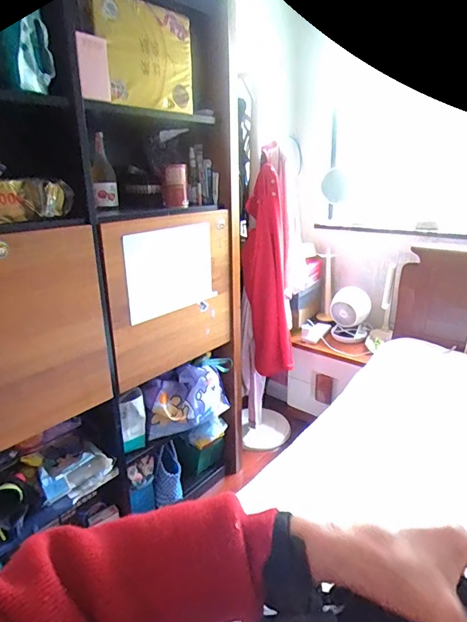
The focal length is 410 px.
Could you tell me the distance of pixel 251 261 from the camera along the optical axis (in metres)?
2.03

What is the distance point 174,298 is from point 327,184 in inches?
64.10

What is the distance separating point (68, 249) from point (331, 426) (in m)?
1.11

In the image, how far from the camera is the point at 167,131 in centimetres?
156.5

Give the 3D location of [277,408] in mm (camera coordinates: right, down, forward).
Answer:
(294, 654, 2749)

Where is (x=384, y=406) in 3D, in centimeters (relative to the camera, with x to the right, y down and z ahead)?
(62.2, 39.6, 168.7)

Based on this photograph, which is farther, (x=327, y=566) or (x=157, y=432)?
(x=157, y=432)

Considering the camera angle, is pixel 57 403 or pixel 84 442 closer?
pixel 57 403

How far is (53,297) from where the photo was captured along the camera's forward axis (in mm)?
1205

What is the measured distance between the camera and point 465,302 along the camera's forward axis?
210.7cm

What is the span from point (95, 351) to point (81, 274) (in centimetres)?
25.3

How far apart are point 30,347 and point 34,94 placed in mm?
667

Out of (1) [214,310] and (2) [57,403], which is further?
(1) [214,310]

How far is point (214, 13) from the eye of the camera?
1.39 metres

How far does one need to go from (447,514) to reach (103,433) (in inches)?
46.00

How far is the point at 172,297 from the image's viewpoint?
1576 mm

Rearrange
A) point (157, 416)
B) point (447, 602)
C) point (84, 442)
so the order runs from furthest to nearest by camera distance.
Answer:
point (157, 416) > point (84, 442) > point (447, 602)

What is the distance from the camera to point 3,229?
109.4 cm

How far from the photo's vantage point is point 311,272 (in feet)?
8.06

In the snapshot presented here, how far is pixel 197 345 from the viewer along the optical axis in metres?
1.73

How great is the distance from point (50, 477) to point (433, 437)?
1372mm

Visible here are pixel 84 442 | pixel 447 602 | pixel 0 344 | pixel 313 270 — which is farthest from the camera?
pixel 313 270

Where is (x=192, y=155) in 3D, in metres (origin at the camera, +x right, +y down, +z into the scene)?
(-0.168, -0.639, 1.680)
